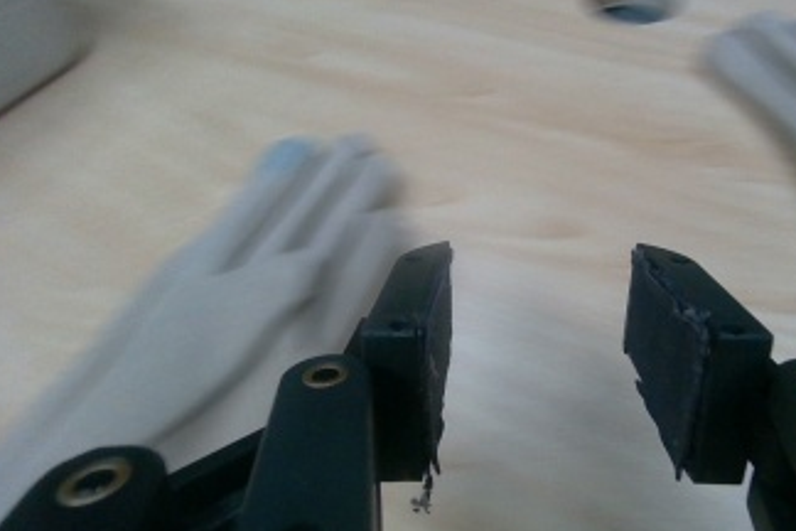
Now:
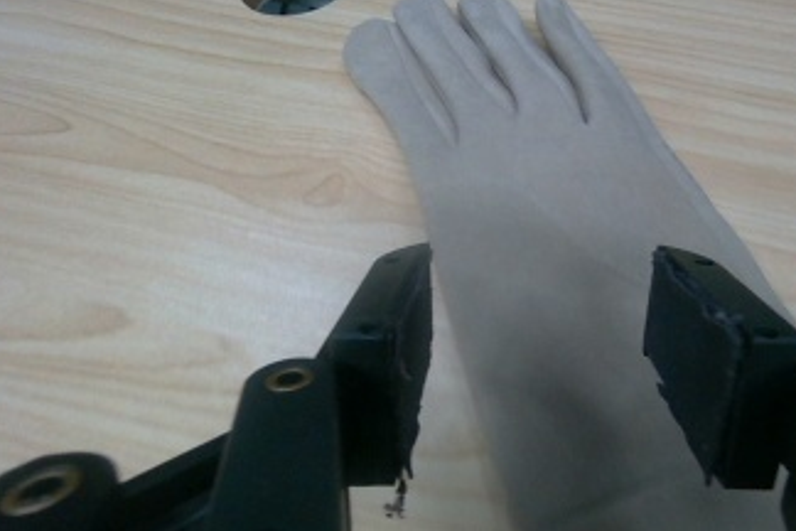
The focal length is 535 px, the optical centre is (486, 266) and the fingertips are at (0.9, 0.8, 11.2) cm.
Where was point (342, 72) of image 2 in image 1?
[702, 70]
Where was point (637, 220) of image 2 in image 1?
out of view
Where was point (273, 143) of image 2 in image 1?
[654, 118]
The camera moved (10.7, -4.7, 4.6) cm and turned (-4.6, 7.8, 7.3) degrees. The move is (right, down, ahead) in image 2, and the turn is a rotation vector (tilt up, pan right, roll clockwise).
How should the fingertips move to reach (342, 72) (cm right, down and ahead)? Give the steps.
Match in image 1: (702, 70)
Lens distortion: small
Corrected for the turn = (702, 70) rotated by (4.6, -7.8, -7.3) degrees = (599, 8)
Parallax in x = 599 - 342 = 257 px
Pixels from centre = 599 - 486 = 113 px
Depth = (focal length · move right - pixels from centre · move ahead) / parallax = (535 · 10.7 - 113 · 4.6) / 257 = (5724.5 - 519.8) / 257 = 5204.7 / 257 = 20.3 cm
Right of the camera = (x - centre x) · depth / focal length = (342 - 486) · 20.3 / 535 = -5.5 cm
Down from the camera = (y - centre y) · depth / focal length = (72 - 266) · 20.3 / 535 = -7.4 cm
Offset = (right, down, depth) - fingertips = (-5.5, -7.4, 20.3) - (0.9, 0.8, 11.2) = (-6.4, -8.2, 9.1) cm
If I closed now, would that point be between the fingertips? no
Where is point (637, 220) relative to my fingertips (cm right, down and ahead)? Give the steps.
Match in image 1: out of view, so can't triangulate
Depth ≈ 14.5 cm
Right of the camera = (x - centre x) · depth / focal length = (637 - 486) · 14.5 / 535 = 4.1 cm
Down from the camera = (y - centre y) · depth / focal length = (220 - 266) · 14.5 / 535 = -1.2 cm
Offset = (right, down, depth) - fingertips = (4.1, -1.2, 14.5) - (0.9, 0.8, 11.2) = (3.2, -2.0, 3.3) cm
If I closed now, would that point be between the fingertips? no
